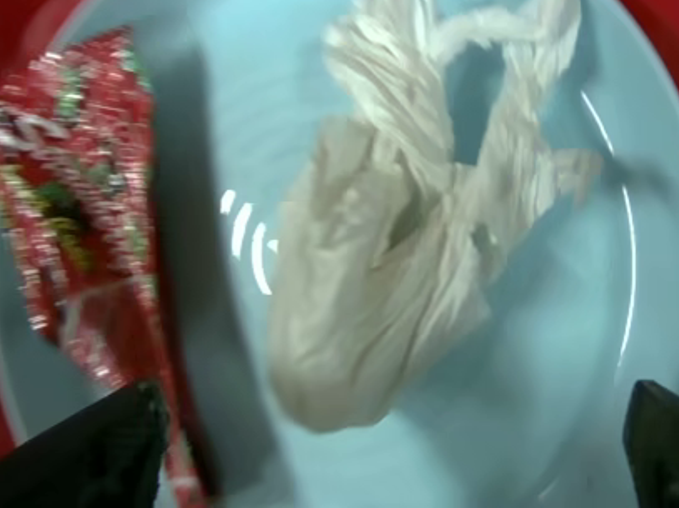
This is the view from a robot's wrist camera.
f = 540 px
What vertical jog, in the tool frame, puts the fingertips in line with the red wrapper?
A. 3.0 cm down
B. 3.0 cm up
B
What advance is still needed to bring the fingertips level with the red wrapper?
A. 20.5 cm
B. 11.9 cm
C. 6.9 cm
C
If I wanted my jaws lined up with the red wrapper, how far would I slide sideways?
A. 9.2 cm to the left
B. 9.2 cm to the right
A
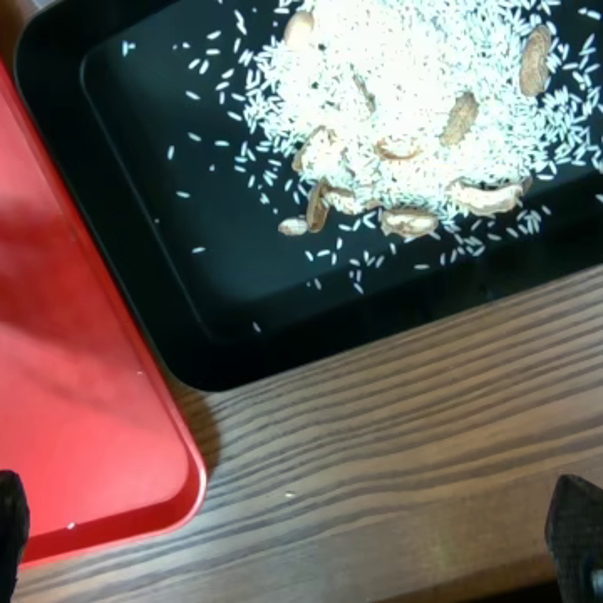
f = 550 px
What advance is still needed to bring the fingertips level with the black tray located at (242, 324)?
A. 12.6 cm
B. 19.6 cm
B
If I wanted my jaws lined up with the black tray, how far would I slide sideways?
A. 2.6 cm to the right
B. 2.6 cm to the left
B
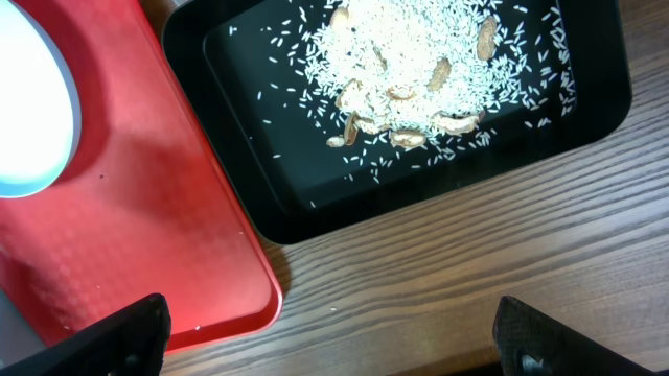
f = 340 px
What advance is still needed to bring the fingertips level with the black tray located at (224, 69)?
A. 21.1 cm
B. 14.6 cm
A
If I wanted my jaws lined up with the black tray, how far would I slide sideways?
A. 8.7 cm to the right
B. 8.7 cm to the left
B
